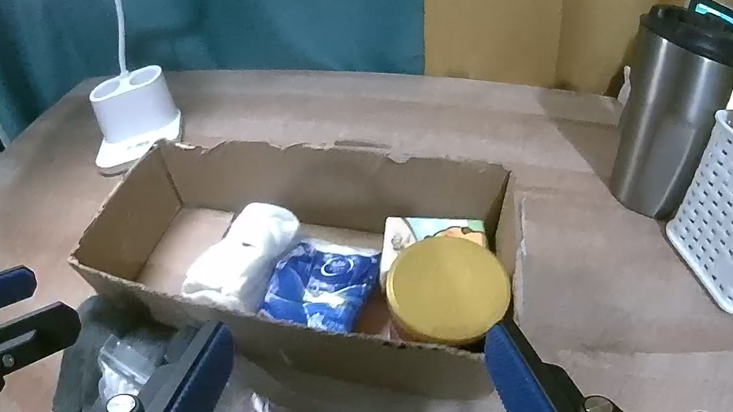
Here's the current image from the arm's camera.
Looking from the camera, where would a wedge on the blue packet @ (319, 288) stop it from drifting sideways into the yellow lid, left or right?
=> right
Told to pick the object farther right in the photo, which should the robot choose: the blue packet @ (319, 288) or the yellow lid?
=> the yellow lid
